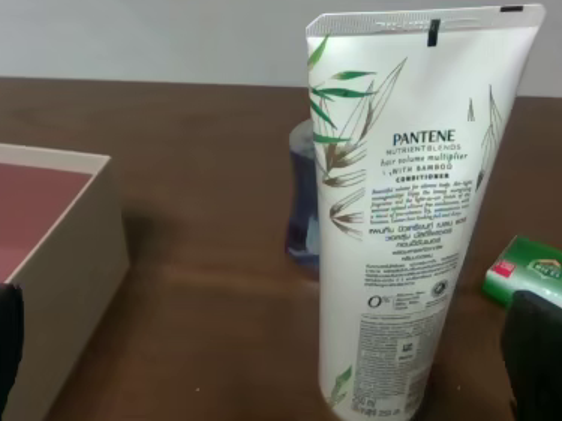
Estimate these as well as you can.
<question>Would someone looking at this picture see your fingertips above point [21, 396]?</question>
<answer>yes</answer>
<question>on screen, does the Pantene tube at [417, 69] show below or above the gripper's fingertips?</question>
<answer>above</answer>
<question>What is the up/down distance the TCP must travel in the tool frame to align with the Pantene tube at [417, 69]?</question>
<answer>up 1.2 inches</answer>
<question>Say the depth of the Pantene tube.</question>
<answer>~5.9 inches</answer>
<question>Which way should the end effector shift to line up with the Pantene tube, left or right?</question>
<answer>right</answer>
